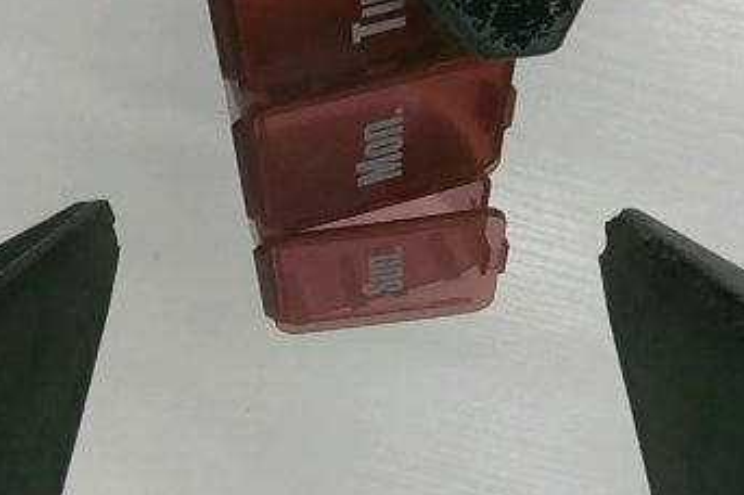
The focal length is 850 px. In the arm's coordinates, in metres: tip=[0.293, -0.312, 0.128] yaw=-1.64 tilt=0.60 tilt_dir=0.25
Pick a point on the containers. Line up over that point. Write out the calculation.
Containers: at (369, 144)
Where the gripper would land: (352, 232)
Offset right in the image: about 0.008 m
Offset up in the image: about 0.026 m
Image right, in the arm's axes = (cos(yaw), sin(yaw)) = (cos(-1.64), sin(-1.64)) = (-0.069, -0.998)
Image up, in the arm's axes = (-sin(yaw), cos(yaw)) = (0.998, -0.069)
Move = offset right * image right + offset up * image up = 0.008 * (-0.069, -0.998) + 0.026 * (0.998, -0.069) = (0.025, -0.010) m
New position = tip + move = (0.293, -0.312) + (0.025, -0.010) = (0.318, -0.322) m
Distance to move = sqrt(0.025^2 + (-0.010)^2) = 0.027 m
Lined up before moving (within 0.02 m)? 0.027 >= 0.02, so no
